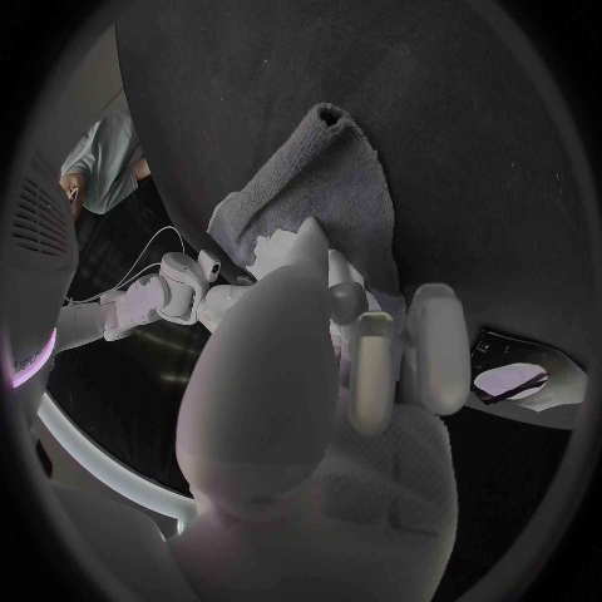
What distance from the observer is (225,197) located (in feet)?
0.542

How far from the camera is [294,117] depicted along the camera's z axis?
6.5 centimetres

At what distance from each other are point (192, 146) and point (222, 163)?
0.042 metres

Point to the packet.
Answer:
[507,380]

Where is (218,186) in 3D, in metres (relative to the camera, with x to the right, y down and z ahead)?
(-0.089, -0.099, 0.151)

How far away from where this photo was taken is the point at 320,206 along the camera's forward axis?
104mm

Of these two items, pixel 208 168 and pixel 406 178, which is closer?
pixel 406 178

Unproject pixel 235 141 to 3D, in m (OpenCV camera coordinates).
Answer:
(-0.048, -0.091, 0.093)

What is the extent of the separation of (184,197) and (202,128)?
0.594 feet

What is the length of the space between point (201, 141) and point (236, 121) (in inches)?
2.23

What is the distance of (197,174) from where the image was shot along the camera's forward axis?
0.501ft

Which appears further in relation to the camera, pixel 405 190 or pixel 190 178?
pixel 190 178

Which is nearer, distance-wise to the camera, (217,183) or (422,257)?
(422,257)

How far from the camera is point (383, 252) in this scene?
0.101 meters

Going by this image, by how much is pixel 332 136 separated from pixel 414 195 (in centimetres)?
4.3

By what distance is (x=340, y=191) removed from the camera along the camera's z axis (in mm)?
87

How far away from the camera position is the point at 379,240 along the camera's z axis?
0.096m

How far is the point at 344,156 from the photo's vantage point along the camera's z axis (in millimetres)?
70
